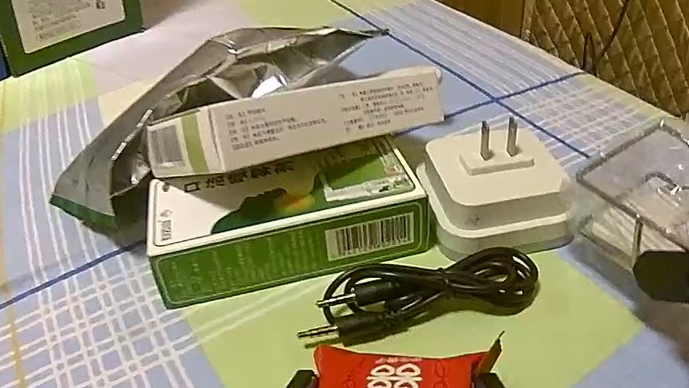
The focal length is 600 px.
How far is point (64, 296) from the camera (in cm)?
23.3
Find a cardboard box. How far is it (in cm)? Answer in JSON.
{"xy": [340, 208], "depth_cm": 23.2}
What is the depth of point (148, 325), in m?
0.223
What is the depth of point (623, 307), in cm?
22.9
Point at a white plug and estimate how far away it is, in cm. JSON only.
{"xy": [494, 190], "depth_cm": 24.3}
